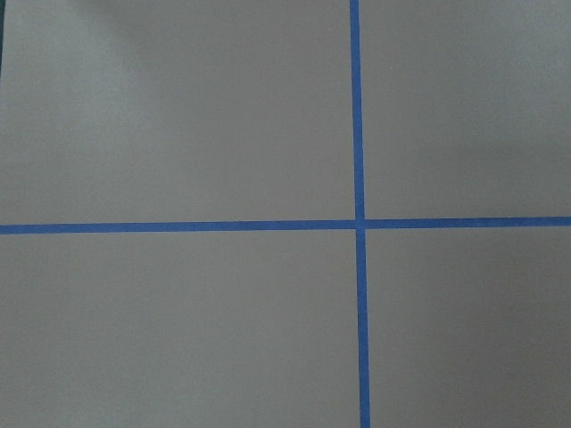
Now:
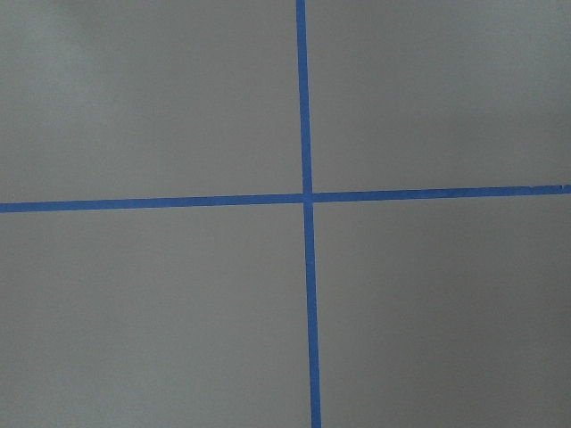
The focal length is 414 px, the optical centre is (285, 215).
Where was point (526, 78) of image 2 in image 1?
out of view
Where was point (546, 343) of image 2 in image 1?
out of view
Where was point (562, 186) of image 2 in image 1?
out of view
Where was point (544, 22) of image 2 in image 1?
out of view
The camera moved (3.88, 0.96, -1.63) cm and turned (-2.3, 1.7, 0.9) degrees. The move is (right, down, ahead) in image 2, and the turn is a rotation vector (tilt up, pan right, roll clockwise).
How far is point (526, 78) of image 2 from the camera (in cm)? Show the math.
Same point in image 1: out of view, so can't triangulate
Depth: about 43.3 cm
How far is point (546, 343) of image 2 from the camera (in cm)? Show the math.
Same point in image 1: out of view, so can't triangulate
Depth: about 42.1 cm
